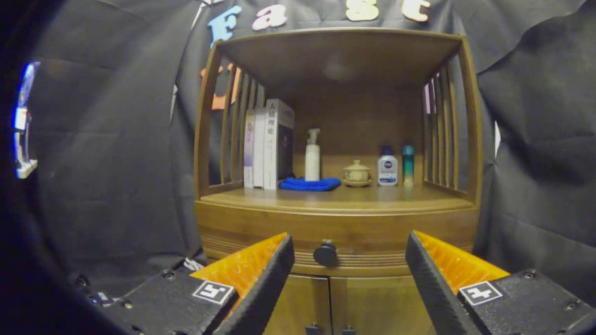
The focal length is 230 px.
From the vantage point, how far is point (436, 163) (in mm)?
542

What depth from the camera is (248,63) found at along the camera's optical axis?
0.546 meters

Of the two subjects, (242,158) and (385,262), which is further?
(242,158)

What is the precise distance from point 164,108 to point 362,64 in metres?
1.038

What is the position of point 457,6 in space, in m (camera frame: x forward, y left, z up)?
(0.805, -0.942, 1.199)

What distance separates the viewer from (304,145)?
75.4 cm

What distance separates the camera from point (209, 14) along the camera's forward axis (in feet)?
3.894

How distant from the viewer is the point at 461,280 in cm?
7.1

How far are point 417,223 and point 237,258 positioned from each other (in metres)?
0.326

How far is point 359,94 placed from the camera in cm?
70.1

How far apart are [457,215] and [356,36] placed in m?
0.455

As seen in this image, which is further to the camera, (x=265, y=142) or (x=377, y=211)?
(x=265, y=142)

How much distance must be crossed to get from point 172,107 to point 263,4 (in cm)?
98.3

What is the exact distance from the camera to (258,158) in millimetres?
620

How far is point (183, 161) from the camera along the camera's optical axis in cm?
117.1

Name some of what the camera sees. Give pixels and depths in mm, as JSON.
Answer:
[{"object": "countertop stand books", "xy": [268, 145], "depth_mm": 610}, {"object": "dark round knob", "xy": [325, 252], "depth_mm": 329}, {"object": "folded blue cloth", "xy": [309, 185], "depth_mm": 604}, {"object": "white pump bottle", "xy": [313, 156], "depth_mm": 703}, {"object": "small lidded pot", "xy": [356, 173], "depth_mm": 642}, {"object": "wooden cabinet", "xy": [339, 221], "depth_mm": 372}]

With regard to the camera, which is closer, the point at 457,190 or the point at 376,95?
the point at 457,190

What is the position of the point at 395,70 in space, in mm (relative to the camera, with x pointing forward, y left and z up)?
(536, -261, 311)
